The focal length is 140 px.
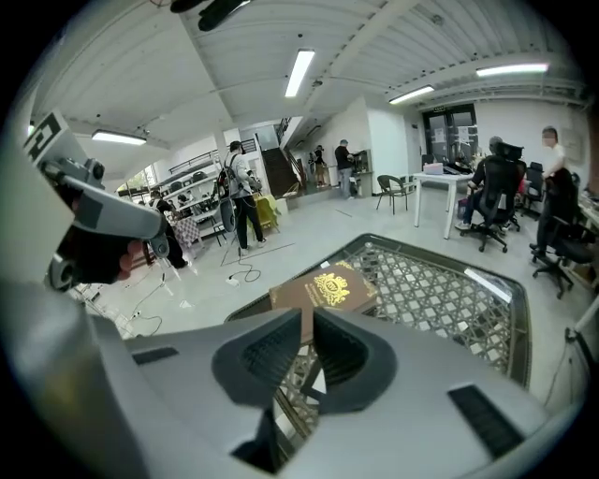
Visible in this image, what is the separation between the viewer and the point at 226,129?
9.602 ft

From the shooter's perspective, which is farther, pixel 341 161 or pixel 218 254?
pixel 341 161

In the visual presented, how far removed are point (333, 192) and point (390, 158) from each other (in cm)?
194.9

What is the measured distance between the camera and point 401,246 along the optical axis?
45.2 cm

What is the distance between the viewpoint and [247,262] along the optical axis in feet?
6.158

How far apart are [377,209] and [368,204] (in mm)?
442

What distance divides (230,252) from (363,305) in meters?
2.466

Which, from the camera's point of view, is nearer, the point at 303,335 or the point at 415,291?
the point at 303,335

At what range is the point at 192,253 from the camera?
2.388 metres

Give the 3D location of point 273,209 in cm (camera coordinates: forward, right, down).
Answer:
(242.0, -54.4, -50.6)

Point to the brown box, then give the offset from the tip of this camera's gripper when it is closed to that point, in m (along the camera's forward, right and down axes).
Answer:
(323, 288), offset (0.201, 0.050, 0.063)

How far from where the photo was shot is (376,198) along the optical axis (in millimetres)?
3375

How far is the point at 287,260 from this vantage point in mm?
1736

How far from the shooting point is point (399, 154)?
3275 millimetres

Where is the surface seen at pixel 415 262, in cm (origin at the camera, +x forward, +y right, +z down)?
(37.6, 35.0, 7.8)

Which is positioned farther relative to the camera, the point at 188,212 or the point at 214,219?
the point at 188,212

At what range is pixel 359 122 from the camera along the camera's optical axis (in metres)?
3.027

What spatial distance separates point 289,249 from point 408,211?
2.276 m
